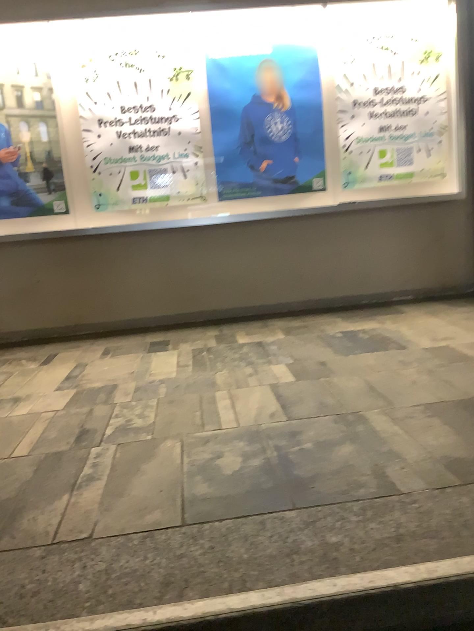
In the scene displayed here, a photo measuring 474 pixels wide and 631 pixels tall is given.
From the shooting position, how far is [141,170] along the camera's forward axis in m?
3.85

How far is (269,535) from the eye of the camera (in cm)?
122

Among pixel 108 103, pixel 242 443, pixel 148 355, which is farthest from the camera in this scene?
pixel 108 103

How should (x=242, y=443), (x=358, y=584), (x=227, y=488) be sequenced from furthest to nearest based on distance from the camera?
(x=242, y=443)
(x=227, y=488)
(x=358, y=584)

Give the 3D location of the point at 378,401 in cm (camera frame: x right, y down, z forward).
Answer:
(54, 36, 202)

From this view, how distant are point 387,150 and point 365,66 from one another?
63 cm

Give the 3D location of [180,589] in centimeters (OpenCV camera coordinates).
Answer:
(-11, 57, 107)

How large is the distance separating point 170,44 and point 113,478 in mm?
3218

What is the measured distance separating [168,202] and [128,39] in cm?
115

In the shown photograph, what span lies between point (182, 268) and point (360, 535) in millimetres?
3042

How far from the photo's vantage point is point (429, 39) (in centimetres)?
391

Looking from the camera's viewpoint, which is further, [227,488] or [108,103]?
[108,103]

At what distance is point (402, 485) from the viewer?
54.6 inches

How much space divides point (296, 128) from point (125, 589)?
11.5ft

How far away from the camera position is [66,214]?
3.82m

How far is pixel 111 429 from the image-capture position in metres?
1.99

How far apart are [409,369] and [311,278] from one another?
72.8 inches

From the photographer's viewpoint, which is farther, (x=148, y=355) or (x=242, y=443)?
(x=148, y=355)

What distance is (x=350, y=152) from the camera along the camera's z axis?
13.1ft

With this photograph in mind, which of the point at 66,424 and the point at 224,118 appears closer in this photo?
the point at 66,424

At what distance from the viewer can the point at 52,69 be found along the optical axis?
145 inches

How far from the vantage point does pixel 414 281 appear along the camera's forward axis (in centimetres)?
424

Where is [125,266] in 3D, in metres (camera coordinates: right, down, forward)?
(-0.83, -0.32, 3.98)
